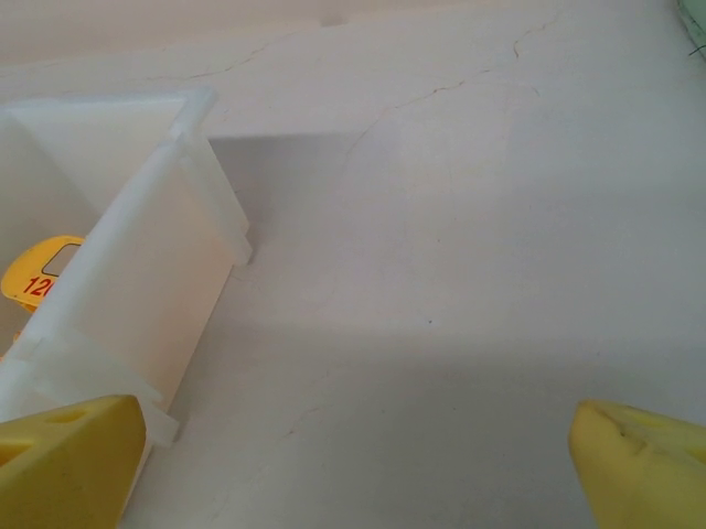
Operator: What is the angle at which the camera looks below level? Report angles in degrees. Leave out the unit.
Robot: 50
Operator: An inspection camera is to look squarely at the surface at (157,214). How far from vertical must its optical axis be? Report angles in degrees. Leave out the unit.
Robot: 84
